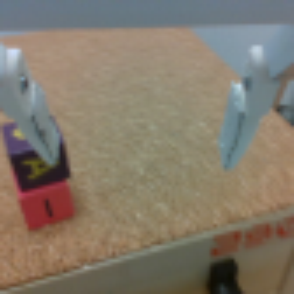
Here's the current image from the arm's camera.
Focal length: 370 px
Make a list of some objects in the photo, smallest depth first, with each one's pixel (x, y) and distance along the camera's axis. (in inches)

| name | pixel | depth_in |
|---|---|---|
| purple block | [29, 169] | 9.6 |
| red block | [50, 204] | 10.4 |
| black plastic part | [225, 274] | 11.8 |

